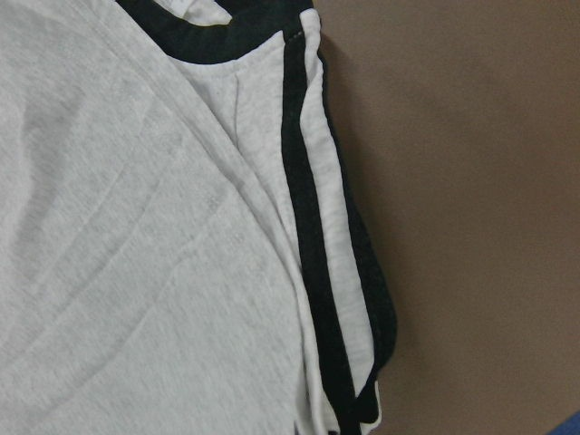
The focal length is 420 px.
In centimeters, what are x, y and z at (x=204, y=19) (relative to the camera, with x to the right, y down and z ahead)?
(-4.6, -10.5, 22.4)

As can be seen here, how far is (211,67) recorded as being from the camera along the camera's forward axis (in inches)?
8.82

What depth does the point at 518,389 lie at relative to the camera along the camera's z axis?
19.2cm

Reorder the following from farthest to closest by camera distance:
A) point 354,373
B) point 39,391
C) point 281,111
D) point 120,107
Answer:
1. point 39,391
2. point 120,107
3. point 281,111
4. point 354,373

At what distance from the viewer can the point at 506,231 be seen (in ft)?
0.624

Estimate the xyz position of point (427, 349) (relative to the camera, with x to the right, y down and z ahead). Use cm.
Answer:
(6.5, 6.4, 20.1)

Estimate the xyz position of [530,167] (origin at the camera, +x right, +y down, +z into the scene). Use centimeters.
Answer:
(10.7, -2.2, 18.6)

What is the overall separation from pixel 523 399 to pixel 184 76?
23.3 cm

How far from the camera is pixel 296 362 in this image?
0.667 ft

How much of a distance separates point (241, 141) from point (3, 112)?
0.160 meters

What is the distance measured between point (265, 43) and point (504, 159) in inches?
5.08

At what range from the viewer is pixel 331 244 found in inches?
7.98

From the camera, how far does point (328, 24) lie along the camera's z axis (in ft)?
0.678

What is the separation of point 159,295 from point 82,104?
0.120 m

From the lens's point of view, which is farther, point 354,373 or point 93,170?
point 93,170

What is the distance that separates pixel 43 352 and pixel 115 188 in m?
0.115

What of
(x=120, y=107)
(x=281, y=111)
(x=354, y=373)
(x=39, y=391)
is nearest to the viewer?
(x=354, y=373)

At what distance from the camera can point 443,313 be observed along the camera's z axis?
0.199 m

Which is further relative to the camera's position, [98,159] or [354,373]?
[98,159]

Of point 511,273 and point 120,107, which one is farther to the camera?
point 120,107

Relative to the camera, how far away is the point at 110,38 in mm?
239

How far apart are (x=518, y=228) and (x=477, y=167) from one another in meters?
0.033

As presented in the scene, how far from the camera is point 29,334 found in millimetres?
261
